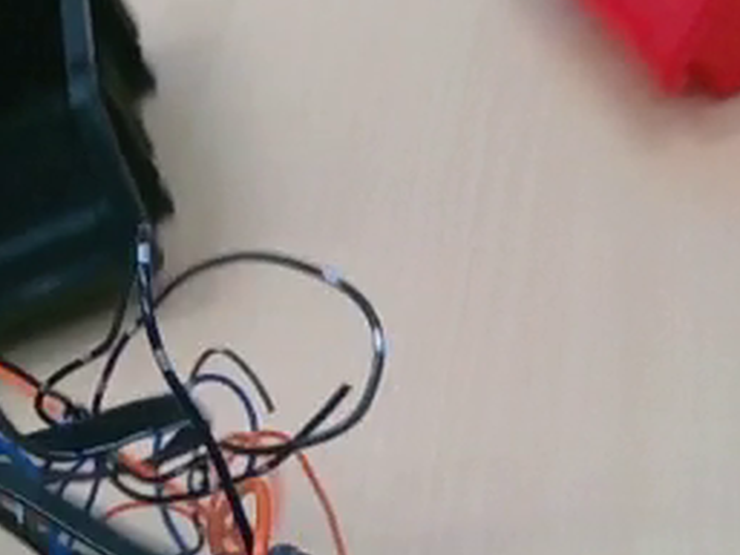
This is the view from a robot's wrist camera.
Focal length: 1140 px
Is point 24,116 at less than 0.2 m from the camera? Reply YES or NO.

NO

Depth comparison between point 568,58 and point 669,297: which is farther?

point 568,58

Tell me the distance from the viewpoint to point 660,547. Measure in m.

0.314 m

How far does point 300,263 lie from the point of view of this shot? Measure in m.

0.432 m

